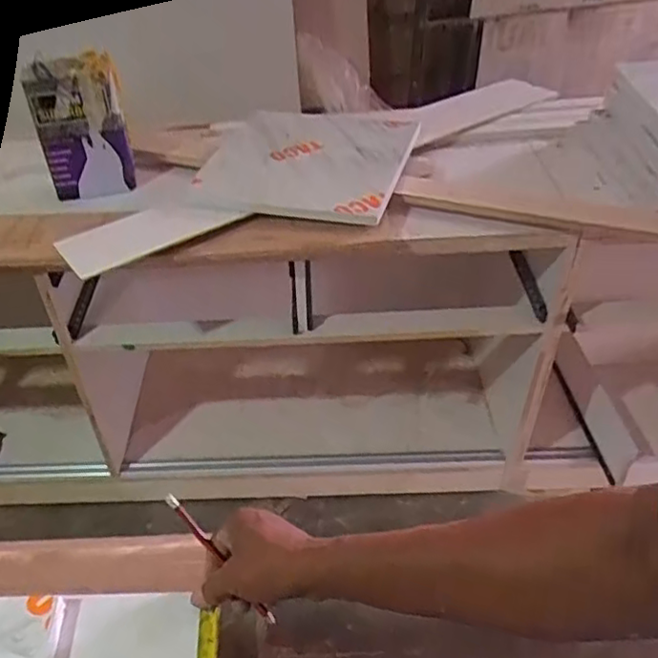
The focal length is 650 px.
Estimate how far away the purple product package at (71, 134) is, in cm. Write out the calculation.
Endpoints: (66, 56), (95, 197)
Actual size ≈ 28.8 cm
Size in the image = √((95 − 66)² + (197 − 56)²) = 144 px
Distance from the camera = focal length × actual size ÷ size in the image = 650 × 28.8 ÷ 144 = 130.0 cm
